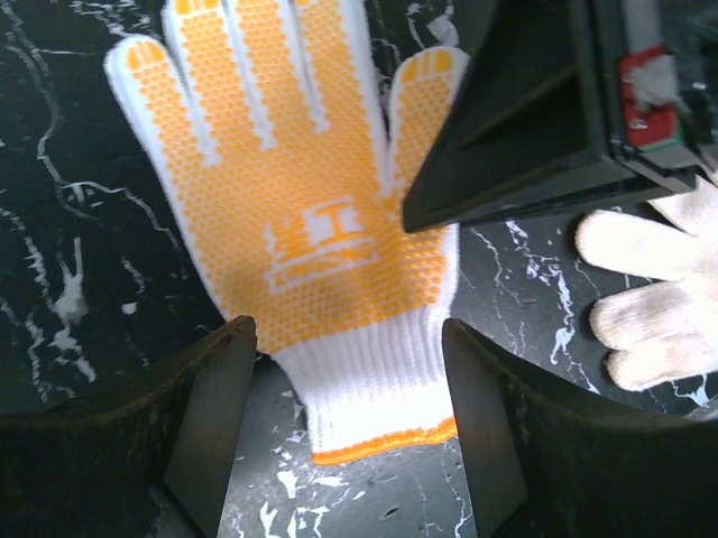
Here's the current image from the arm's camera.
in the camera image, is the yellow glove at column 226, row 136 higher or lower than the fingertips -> The yellow glove at column 226, row 136 is higher in the camera image.
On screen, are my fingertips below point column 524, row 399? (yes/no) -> No.
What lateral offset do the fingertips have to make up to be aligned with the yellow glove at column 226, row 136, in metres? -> Roughly 0.055 m to the left.
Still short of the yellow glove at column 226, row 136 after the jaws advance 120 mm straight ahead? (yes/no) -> no
